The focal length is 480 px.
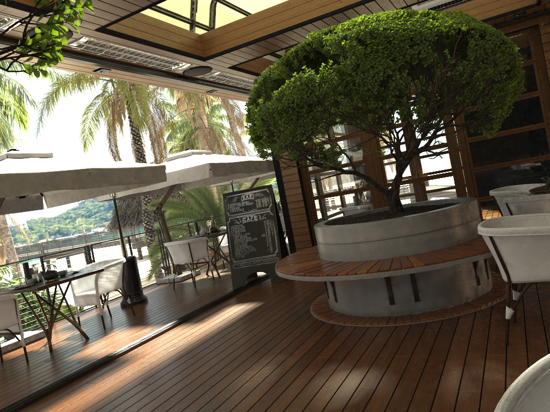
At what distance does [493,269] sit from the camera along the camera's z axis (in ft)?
16.9

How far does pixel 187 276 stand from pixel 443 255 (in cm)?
581

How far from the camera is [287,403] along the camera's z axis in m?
2.87

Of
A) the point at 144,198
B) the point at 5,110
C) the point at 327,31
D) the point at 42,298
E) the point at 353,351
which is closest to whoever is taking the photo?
the point at 353,351

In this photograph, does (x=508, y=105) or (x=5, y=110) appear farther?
(x=5, y=110)

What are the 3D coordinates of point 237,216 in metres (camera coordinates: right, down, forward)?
(-0.56, 0.29, 7.05)

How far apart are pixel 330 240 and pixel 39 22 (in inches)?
122

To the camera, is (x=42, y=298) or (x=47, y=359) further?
(x=42, y=298)

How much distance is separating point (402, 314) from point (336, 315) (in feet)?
2.11

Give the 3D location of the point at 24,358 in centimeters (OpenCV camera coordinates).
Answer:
(-272, 175, 518)

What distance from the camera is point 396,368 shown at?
3.08m

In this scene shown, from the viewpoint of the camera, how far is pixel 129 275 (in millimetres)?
7071

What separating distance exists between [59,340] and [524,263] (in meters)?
5.14

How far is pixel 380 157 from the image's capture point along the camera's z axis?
303 inches

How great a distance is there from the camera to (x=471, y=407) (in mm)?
2417

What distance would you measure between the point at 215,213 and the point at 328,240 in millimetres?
10933

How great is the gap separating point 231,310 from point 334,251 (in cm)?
176

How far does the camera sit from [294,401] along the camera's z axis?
2.88 meters

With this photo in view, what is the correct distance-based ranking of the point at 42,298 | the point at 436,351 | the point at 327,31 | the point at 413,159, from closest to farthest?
the point at 436,351
the point at 327,31
the point at 42,298
the point at 413,159

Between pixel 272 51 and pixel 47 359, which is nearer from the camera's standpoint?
pixel 47 359

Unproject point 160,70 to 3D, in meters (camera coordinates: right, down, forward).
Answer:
(-1.38, -1.53, 5.77)

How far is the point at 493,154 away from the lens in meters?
6.96

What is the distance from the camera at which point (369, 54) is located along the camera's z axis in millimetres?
3477
